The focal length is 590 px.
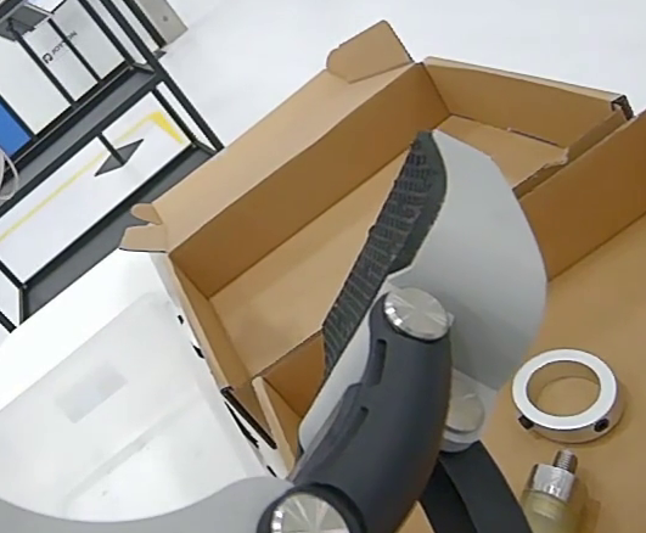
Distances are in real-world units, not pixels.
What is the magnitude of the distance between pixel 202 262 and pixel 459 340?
52.1 centimetres

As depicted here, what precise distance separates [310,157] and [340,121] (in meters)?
0.047

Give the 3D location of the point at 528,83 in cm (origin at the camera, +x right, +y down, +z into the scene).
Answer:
(15.9, -14.0, 49.5)

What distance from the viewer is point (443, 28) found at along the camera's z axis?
243.5cm

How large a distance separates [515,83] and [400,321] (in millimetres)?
473

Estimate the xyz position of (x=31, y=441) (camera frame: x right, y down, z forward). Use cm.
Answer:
(-25.3, 16.3, 50.9)

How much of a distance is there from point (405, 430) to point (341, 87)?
28.00 inches

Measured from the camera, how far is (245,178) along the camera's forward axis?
65.3cm

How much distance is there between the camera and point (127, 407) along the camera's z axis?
0.536 meters

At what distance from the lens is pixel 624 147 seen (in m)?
0.424

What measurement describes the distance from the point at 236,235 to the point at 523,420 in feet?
1.015

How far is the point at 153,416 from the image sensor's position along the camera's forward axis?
0.548 metres

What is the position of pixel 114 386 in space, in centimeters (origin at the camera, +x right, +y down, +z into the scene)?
(-17.9, 11.2, 51.8)

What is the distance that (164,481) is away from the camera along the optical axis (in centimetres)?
49.3

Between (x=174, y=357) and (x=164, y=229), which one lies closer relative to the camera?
(x=174, y=357)

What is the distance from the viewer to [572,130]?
49.0 centimetres

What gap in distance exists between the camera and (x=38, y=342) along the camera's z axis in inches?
30.49

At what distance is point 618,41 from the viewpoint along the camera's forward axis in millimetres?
1813
